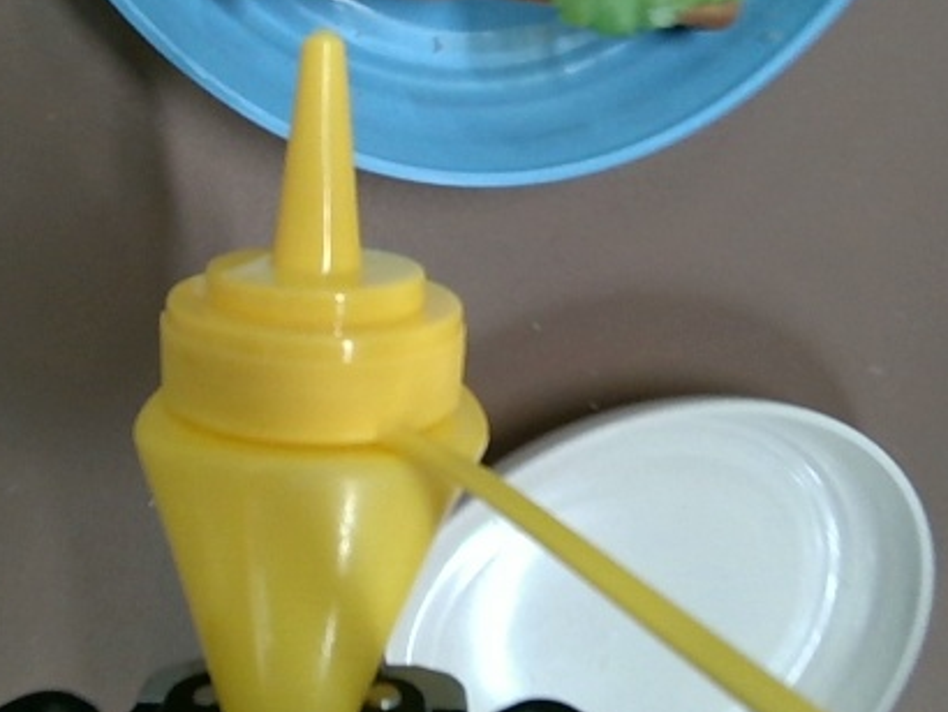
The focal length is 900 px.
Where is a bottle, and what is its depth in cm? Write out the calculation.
Position in the image: (308, 440)
Endpoints: (157, 387), (444, 510)
Apparent size = sqrt((444 - 157)^2 + (510 - 387)^2) = 312 px
Actual size: about 3.9 cm
Distance = focal length * actual size / apparent size = 900 * 3.9 / 312 = 11.2 cm
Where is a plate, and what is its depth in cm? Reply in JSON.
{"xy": [447, 116], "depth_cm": 20.0}
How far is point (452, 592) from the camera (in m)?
0.264
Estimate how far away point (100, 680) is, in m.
0.254
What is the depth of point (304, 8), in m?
0.190
